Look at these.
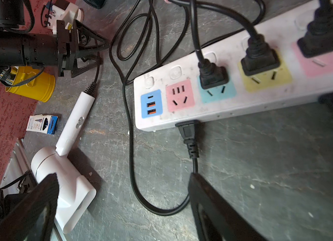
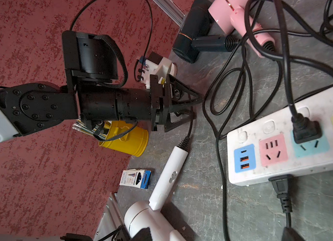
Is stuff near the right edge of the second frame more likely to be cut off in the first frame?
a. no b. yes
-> a
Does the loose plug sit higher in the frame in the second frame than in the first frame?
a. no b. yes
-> a
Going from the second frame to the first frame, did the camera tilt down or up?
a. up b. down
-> b
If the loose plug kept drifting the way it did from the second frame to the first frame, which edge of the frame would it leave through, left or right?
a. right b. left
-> b
